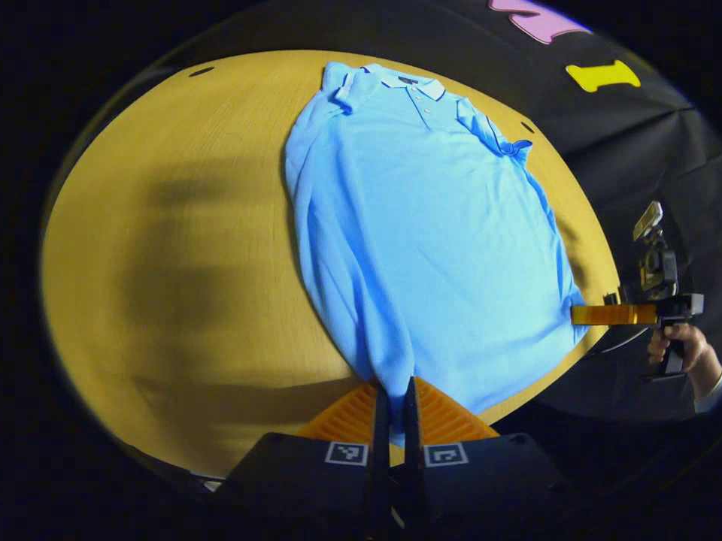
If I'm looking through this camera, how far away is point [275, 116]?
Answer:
17.8 centimeters from the camera.
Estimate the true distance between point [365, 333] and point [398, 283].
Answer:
My estimate is 4.5 centimeters.
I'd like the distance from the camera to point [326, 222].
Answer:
About 14.9 centimeters from the camera.
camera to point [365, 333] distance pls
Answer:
Looks like 13.4 centimeters.
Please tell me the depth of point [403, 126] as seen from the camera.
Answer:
It's 22.1 centimeters away.
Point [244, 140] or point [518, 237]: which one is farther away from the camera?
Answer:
Looks like point [518, 237].
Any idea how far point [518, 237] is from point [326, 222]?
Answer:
Roughly 20.9 centimeters in a straight line.
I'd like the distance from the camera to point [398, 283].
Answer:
15.8 centimeters or so.
